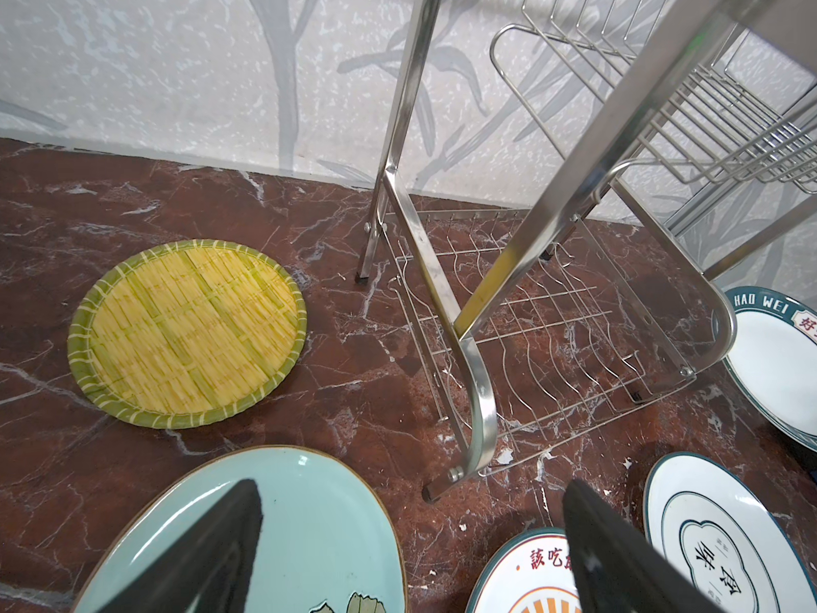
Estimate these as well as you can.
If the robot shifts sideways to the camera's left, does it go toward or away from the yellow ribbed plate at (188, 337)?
toward
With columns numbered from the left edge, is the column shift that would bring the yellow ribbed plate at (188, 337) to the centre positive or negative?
positive
